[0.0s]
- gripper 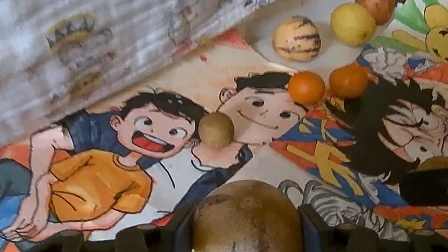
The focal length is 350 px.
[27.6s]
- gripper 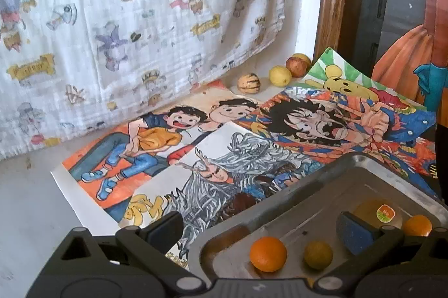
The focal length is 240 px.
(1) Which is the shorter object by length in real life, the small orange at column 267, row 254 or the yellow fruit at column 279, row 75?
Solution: small orange
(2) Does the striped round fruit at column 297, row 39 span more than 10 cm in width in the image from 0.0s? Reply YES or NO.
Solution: NO
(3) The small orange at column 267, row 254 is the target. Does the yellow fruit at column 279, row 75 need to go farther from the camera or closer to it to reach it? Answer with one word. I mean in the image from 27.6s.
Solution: closer
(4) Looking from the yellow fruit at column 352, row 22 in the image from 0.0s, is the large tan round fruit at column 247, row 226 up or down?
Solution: down
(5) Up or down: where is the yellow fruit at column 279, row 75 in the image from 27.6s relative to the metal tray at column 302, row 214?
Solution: up
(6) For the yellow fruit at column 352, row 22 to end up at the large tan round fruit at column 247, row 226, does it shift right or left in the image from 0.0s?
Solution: left
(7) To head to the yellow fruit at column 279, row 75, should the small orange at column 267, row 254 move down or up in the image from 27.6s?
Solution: up
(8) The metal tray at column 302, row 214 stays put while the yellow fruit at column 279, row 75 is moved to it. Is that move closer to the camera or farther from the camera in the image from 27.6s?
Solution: closer
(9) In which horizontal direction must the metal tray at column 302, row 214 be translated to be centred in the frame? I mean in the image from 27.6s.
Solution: left
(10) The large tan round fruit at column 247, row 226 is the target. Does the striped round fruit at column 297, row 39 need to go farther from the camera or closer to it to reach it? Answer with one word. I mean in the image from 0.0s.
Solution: closer
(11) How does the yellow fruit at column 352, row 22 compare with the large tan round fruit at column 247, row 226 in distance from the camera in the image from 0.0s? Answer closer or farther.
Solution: farther
